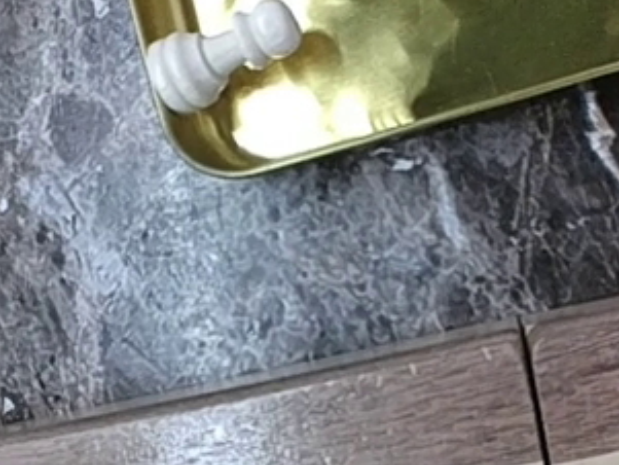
[request] Estimate the camera's range to point (198,447).
(a) 0.34 m
(b) 0.07 m
(c) 0.20 m
(d) 0.11 m
[reply] d
[request] What's the distance from my viewpoint to point (317,282)?
(a) 0.48 m
(b) 0.90 m
(c) 0.26 m
(d) 0.14 m
[reply] d
[request] Guess how far point (381,278) is from the lens.
(a) 1.36 m
(b) 0.13 m
(c) 0.63 m
(d) 0.29 m
[reply] b
[request] distance camera point (350,36)
(a) 0.04 m
(b) 0.07 m
(c) 0.02 m
(d) 0.13 m
[reply] d
